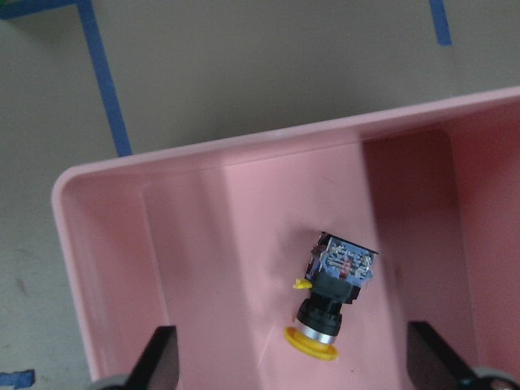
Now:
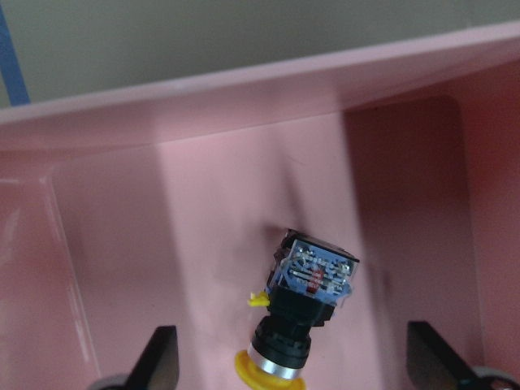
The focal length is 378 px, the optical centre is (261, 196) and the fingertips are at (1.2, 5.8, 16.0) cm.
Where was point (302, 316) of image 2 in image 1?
[336, 295]
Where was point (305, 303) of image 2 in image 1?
[339, 285]
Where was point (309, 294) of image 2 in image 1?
[342, 278]
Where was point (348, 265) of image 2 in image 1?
[369, 256]
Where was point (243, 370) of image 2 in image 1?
[291, 338]
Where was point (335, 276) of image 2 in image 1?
[360, 265]
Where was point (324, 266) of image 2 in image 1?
[352, 257]
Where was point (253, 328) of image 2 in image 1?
[297, 308]
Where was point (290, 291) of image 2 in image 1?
[327, 276]
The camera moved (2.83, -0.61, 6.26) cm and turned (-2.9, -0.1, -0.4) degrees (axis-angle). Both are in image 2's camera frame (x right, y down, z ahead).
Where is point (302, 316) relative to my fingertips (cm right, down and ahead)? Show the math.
Same point in image 1: (336, 295)
Lens distortion: small
Corrected for the turn = (336, 295) rotated by (2.9, 0.1, 0.4) degrees = (335, 275)
Disparity in y = 275 - 316 = -41 px
Pixels from centre = 275 - 196 = 79 px
Depth = (focal length · move down - pixels from centre · move ahead) / disparity = (378 · (-0.61) - 79 · 6.26) / (-41) = (-230.58 - 494.54) / (-41) = -725.12 / (-41) = 17.7 cm
Right of the camera = (x - centre x) · depth / focal length = (302 - 261) · 17.7 / 378 = 1.9 cm
Down from the camera = (y - centre y) · depth / focal length = (316 - 196) · 17.7 / 378 = 5.6 cm
From the fingertips = (right, down, depth) - fingertips = (1.9, 5.6, 17.7) - (1.2, 5.8, 16.0) = (0.7, -0.2, 1.7) cm
Would the fingertips close on that exact spot? no
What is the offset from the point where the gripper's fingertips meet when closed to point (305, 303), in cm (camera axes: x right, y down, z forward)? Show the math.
Same point in image 1: (339, 285)
Lens distortion: small
Corrected for the turn = (339, 285) rotated by (2.9, 0.1, 0.4) degrees = (338, 266)
Disparity in y = 266 - 303 = -37 px
Pixels from centre = 266 - 196 = 70 px
Depth = (focal length · move down - pixels from centre · move ahead) / disparity = (378 · (-0.61) - 70 · 6.26) / (-37) = (-230.58 - 438.2) / (-37) = -668.78 / (-37) = 18.1 cm
Right of the camera = (x - centre x) · depth / focal length = (305 - 261) · 18.1 / 378 = 2.1 cm
Down from the camera = (y - centre y) · depth / focal length = (303 - 196) · 18.1 / 378 = 5.1 cm
From the fingertips = (right, down, depth) - fingertips = (2.1, 5.1, 18.1) - (1.2, 5.8, 16.0) = (0.9, -0.7, 2.1) cm
Would the fingertips close on that exact spot? no
